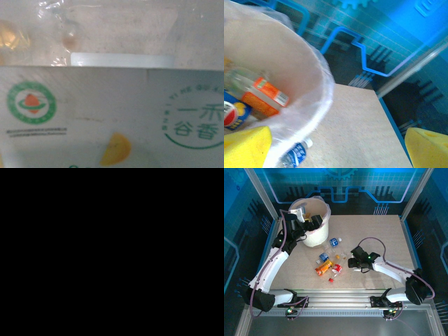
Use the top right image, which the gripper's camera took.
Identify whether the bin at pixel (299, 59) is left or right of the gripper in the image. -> left
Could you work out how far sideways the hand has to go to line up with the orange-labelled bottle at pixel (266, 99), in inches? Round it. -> left 5
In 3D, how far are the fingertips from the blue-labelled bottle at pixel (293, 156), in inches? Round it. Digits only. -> 13
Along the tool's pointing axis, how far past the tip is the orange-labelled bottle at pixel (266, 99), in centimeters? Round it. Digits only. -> 15
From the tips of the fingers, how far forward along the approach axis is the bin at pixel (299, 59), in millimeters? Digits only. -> 221
